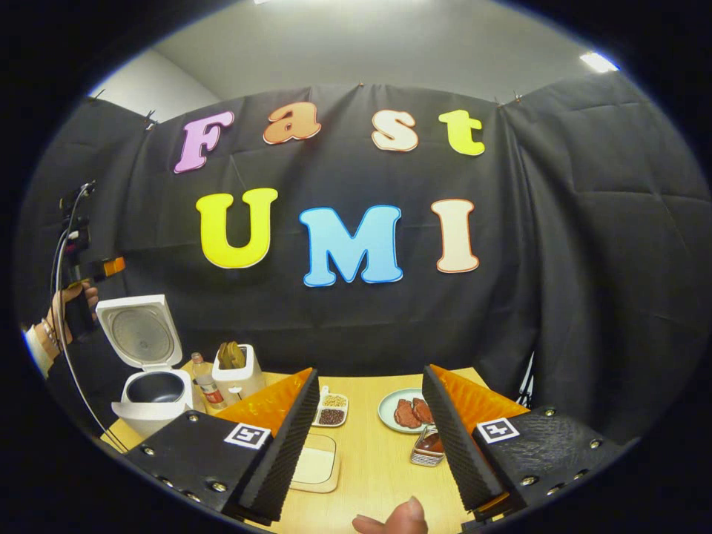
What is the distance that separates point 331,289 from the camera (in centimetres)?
80.5

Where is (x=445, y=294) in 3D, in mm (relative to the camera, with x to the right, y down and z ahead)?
(321, 113, 814)

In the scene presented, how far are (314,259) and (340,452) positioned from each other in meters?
0.656

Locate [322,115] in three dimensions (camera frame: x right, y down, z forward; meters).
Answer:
(-0.134, -0.665, 0.743)

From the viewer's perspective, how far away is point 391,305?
2.677 feet

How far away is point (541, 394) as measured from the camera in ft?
1.795

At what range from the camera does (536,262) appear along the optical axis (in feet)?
2.371

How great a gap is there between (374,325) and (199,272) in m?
0.679

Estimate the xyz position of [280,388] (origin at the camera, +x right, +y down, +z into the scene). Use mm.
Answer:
(-41, 73, 109)

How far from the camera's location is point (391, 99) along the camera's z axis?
76.6cm

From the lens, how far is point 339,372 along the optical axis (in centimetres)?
82.9

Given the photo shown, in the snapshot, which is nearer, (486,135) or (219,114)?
(219,114)

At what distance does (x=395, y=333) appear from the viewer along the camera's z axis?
2.697ft

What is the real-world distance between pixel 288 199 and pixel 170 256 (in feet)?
1.770

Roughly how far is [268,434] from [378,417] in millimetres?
614

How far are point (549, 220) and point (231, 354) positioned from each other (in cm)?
116.7

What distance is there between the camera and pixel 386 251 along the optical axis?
79.9cm

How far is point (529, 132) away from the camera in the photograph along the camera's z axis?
26.13 inches

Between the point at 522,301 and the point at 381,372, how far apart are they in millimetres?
642
